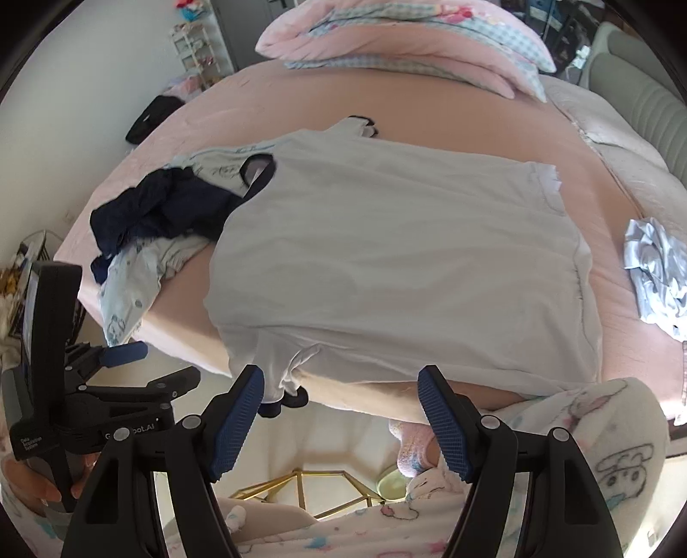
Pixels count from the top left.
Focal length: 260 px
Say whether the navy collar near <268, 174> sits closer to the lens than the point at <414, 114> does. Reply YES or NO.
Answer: YES
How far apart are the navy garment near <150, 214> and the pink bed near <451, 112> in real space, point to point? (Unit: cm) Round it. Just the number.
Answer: 59
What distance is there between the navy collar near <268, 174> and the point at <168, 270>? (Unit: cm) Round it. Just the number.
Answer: 18
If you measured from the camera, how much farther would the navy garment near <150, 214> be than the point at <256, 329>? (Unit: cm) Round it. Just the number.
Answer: 5
